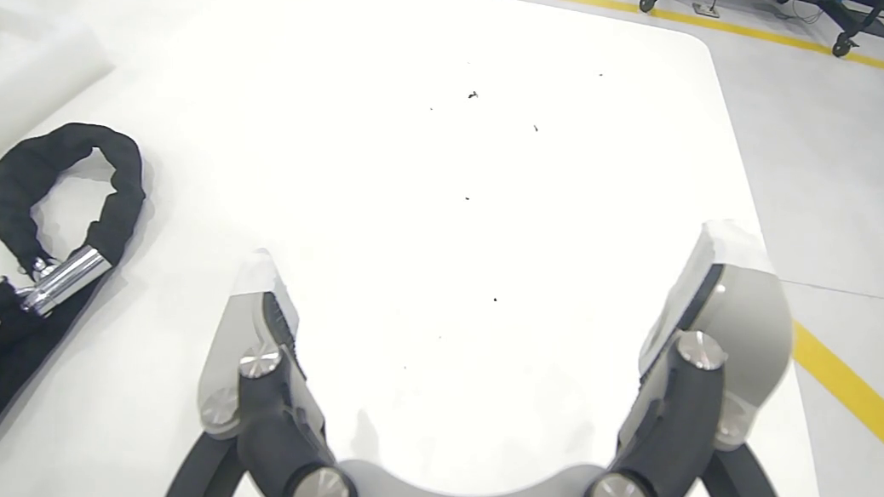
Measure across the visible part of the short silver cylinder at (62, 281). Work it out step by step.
Real size ≈ 4.8 cm
Opposite edges: (25, 309), (100, 254)
Size in the image = √((100 - 25)² + (309 - 254)²) = 93 px
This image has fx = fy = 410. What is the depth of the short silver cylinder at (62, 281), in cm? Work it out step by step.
Depth = focal length × real size / size in the image = 410 × 4.8 / 93 = 21.2 cm
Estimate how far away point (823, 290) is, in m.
1.041
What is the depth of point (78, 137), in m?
0.290
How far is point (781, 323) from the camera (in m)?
0.078
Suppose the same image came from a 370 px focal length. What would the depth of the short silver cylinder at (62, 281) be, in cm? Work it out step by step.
Depth = focal length × real size / size in the image = 370 × 4.8 / 93 = 19.1 cm
